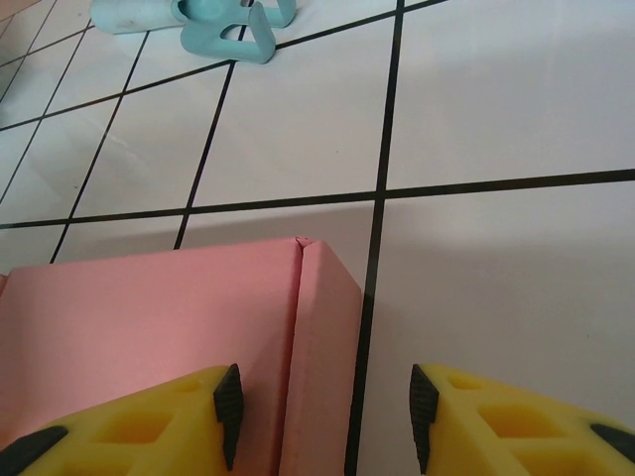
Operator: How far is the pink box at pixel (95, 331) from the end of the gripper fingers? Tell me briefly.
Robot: approx 0.08 m
